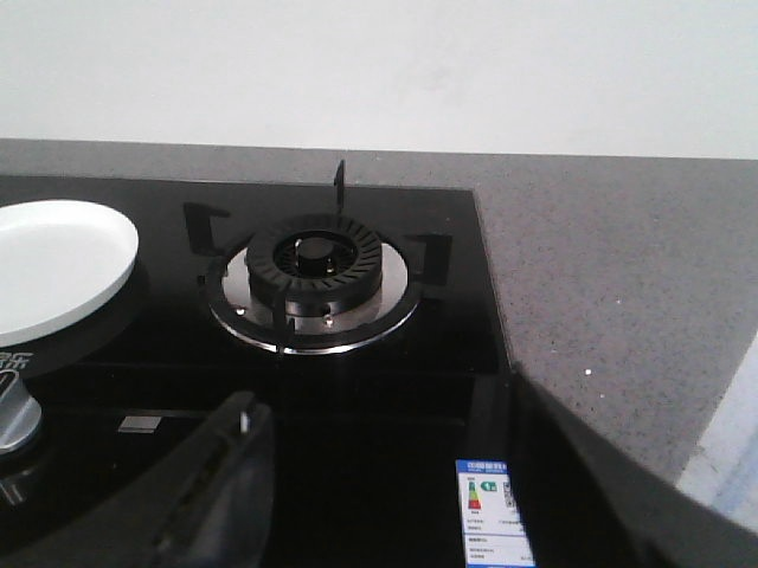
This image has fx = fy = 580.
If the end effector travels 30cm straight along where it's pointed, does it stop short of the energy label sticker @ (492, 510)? no
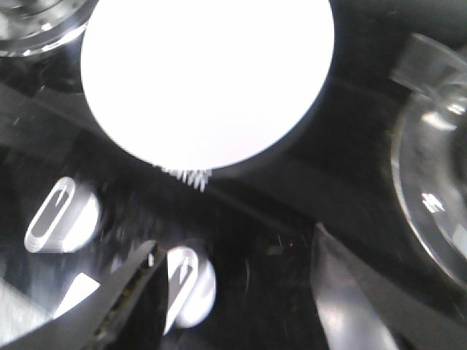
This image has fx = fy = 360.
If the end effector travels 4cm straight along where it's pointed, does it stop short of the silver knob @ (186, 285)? yes
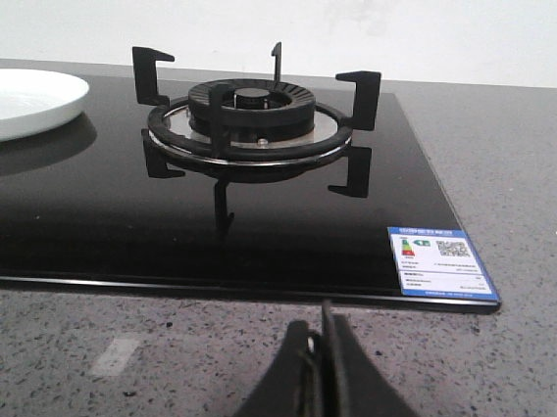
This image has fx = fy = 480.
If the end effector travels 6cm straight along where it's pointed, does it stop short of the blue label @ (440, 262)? yes
